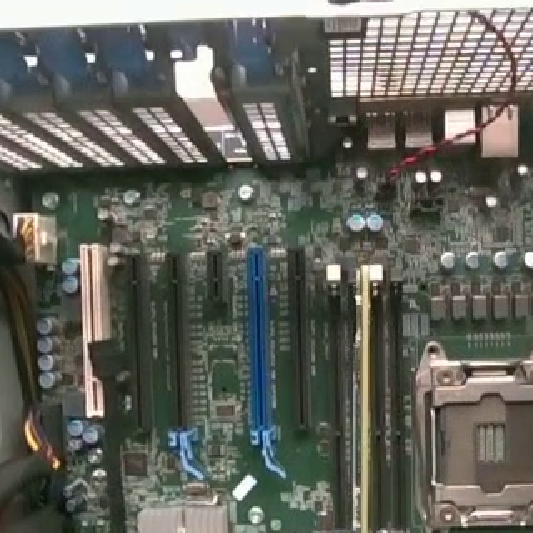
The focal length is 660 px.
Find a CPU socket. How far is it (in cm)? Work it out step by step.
Position in the image: (490, 417)
Edges: (488, 360), (493, 527)
Apparent size = √((493 − 488)² + (527 − 360)²) = 167 px
Actual size ≈ 8.4 cm
Distance = focal length × actual size / apparent size = 660 × 8.4 / 167 = 33.2 cm
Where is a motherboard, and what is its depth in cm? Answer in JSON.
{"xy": [302, 383], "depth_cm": 33.0}
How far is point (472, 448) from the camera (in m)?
0.331
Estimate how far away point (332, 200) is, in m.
0.332
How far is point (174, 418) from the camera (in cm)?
33.4
